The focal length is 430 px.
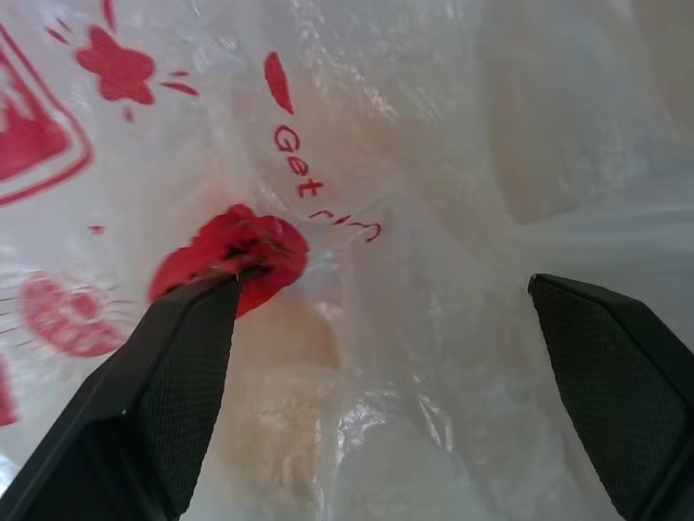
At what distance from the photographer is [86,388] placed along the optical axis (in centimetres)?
6.1

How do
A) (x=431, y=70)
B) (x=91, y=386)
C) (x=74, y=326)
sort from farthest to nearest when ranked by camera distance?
(x=74, y=326) → (x=431, y=70) → (x=91, y=386)

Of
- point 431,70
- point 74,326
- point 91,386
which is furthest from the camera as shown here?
point 74,326

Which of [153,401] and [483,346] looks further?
[483,346]

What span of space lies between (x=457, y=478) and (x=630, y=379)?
0.07m

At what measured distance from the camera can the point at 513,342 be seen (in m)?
0.11

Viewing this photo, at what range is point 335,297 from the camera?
0.388 feet

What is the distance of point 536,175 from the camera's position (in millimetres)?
108

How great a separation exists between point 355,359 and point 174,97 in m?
0.09

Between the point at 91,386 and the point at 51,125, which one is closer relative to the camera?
the point at 91,386

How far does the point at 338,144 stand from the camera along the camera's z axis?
112 mm

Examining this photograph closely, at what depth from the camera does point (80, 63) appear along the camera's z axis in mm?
133

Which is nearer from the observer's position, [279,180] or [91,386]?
[91,386]

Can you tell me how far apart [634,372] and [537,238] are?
45 millimetres

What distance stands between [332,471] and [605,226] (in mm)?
104

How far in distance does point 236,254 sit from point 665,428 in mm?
99

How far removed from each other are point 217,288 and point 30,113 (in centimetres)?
11.5

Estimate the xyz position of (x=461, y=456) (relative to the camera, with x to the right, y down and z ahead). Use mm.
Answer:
(32, 54, 118)

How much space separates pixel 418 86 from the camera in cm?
10.6

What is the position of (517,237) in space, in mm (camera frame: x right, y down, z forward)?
(43, -7, 107)

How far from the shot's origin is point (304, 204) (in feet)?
0.38

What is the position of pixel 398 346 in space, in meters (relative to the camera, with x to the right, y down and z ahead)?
(0.014, 0.022, 0.115)

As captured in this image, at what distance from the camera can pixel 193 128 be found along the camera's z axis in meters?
0.13
